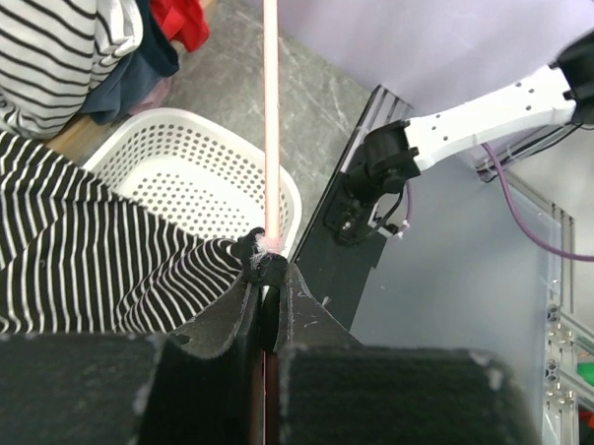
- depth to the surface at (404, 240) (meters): 0.675
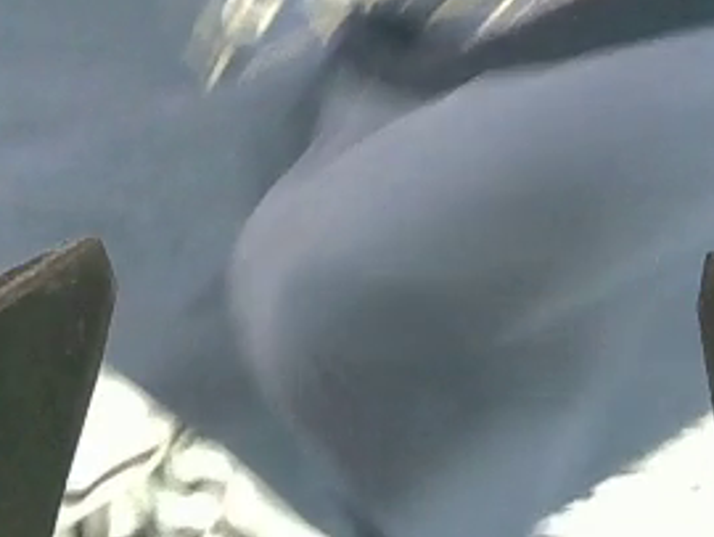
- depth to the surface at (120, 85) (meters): 0.332
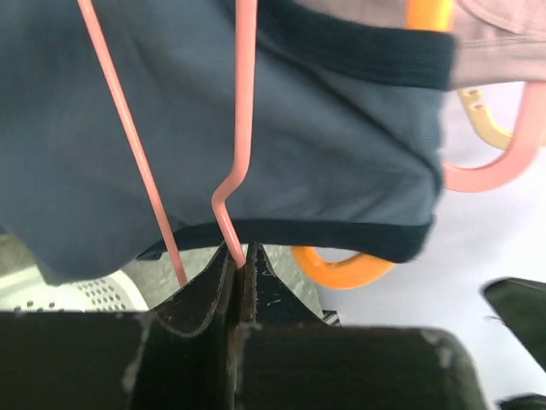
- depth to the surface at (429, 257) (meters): 0.608
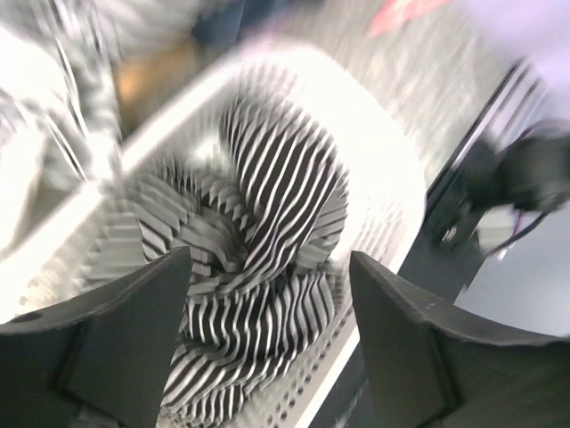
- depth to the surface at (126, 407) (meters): 0.090
